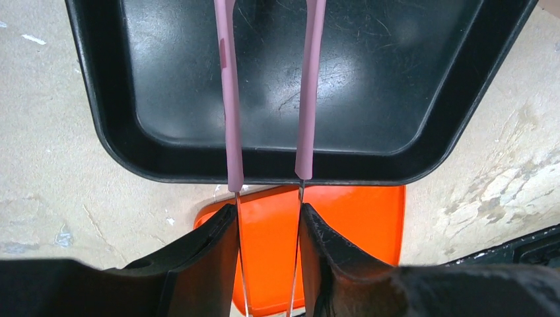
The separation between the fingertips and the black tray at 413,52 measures 5.6 inches.
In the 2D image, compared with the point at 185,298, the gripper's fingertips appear higher.
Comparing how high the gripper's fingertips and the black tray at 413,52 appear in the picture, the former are lower.
